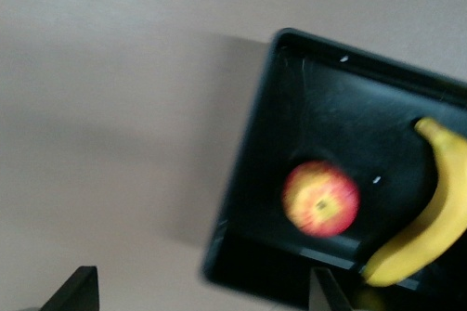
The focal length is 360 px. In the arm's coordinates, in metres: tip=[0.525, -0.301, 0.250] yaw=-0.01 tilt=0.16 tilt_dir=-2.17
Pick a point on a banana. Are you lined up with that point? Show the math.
Banana: pixel (451, 209)
Where the gripper would land: (237, 156)
Gap right in the picture ≈ 0.219 m
Gap up in the picture ≈ -0.044 m
Picture right, in the arm's axes = (cos(yaw), sin(yaw)) = (cos(-0.01), sin(-0.01)) = (1.000, -0.010)
Picture up, in the arm's axes = (-sin(yaw), cos(yaw)) = (0.010, 1.000)
Move = gap right × picture right + gap up × picture up = 0.219 × (1.000, -0.010) + (-0.044) × (0.010, 1.000) = (0.219, -0.046) m
Goal = tip + move = (0.525, -0.301) + (0.219, -0.046) = (0.744, -0.347) m
Length of the move = √(0.219² + (-0.046)²) = 0.224 m
Lined up (within 0.02 m)? 0.224 ≥ 0.02, so no
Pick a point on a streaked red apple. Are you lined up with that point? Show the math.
Streaked red apple: pixel (319, 195)
Where the gripper would land: (237, 156)
Gap right in the picture ≈ 0.083 m
Gap up in the picture ≈ -0.021 m
Picture right, in the arm's axes = (cos(yaw), sin(yaw)) = (cos(-0.01), sin(-0.01)) = (1.000, -0.010)
Picture up, in the arm's axes = (-sin(yaw), cos(yaw)) = (0.010, 1.000)
Move = gap right × picture right + gap up × picture up = 0.083 × (1.000, -0.010) + (-0.021) × (0.010, 1.000) = (0.083, -0.022) m
Goal = tip + move = (0.525, -0.301) + (0.083, -0.022) = (0.608, -0.323) m
Length of the move = √(0.083² + (-0.022)²) = 0.086 m
Lined up (within 0.02 m)? 0.086 ≥ 0.02, so no
